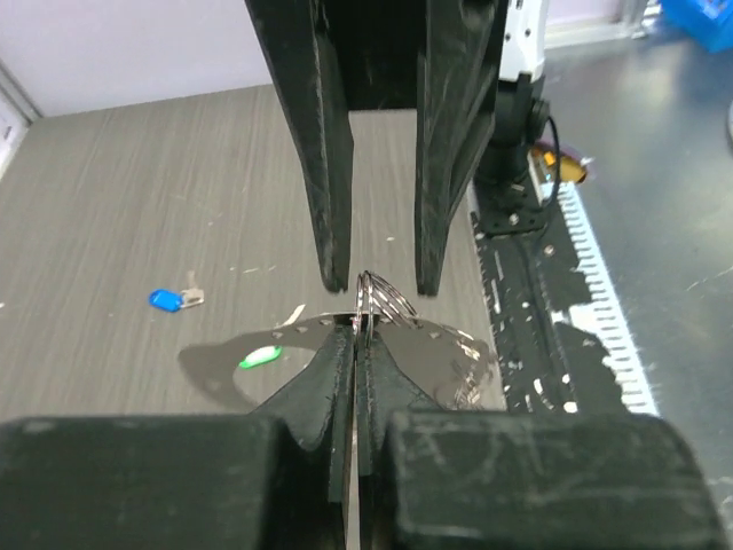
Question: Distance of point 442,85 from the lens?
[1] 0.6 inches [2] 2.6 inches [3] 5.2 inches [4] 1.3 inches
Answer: 3

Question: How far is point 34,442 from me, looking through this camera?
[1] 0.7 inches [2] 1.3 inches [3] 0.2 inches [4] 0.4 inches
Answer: 2

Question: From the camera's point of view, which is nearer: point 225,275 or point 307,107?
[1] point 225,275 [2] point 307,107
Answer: 2

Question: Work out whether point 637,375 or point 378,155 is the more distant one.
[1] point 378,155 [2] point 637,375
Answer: 1

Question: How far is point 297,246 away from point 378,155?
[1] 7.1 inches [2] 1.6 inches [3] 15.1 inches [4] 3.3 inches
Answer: 1

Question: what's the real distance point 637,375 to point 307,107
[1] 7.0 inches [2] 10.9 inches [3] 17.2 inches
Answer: 3

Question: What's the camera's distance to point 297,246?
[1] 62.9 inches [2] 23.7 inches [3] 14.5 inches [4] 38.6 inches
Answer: 2

